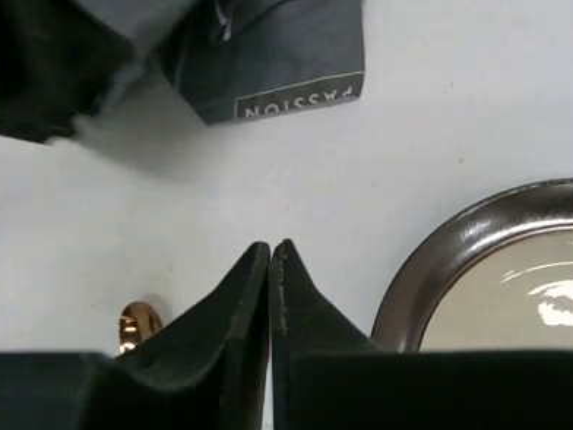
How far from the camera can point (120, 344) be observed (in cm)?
41.0

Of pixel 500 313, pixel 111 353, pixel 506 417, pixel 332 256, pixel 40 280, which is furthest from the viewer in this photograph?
pixel 40 280

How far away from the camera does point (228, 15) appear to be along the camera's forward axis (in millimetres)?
485

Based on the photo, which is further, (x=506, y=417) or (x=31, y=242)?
(x=31, y=242)

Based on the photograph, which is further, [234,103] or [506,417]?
[234,103]

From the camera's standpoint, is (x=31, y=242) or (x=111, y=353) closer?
(x=111, y=353)

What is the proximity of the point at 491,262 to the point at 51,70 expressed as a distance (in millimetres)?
254

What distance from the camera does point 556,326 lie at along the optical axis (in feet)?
1.049

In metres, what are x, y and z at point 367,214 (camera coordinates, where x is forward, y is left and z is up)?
(0.385, -0.054, 0.001)

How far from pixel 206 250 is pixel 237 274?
0.316 meters

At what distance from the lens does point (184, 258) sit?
0.434 m

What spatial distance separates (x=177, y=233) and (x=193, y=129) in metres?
0.089

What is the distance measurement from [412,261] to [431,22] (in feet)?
0.628

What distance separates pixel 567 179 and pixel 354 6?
22.0 cm

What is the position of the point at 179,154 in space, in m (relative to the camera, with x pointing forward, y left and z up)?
(0.470, 0.087, 0.050)

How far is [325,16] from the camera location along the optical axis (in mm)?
456

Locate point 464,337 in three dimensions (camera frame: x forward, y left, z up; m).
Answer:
(0.336, -0.102, -0.070)

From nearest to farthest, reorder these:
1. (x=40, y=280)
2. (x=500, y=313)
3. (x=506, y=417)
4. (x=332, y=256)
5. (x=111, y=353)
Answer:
(x=506, y=417), (x=500, y=313), (x=332, y=256), (x=111, y=353), (x=40, y=280)

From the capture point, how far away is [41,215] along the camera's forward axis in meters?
0.508

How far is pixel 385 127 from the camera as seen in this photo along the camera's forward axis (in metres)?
0.403

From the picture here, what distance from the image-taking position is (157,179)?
470 mm

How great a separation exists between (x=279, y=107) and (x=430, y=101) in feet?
0.379

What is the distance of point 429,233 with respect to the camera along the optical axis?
1.193ft
